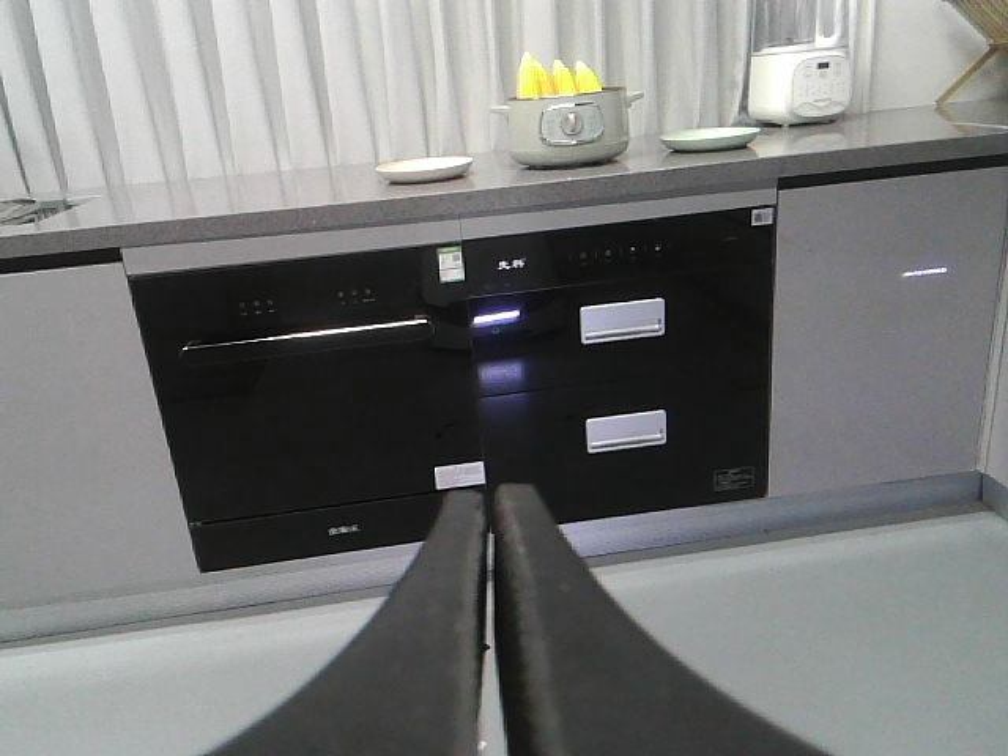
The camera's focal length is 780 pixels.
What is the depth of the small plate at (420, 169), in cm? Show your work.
Real size ~ 16.9 cm
Edges: (380, 173), (468, 166)
Size in pixels = sqrt((468 - 380)**2 + (173 - 166)**2) = 88 px
Distance from the camera = focal length * real size / size in pixels = 780 * 16.9 / 88 = 149.8 cm
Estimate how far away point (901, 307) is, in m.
1.54
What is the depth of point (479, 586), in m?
0.09
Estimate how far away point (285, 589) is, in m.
1.63
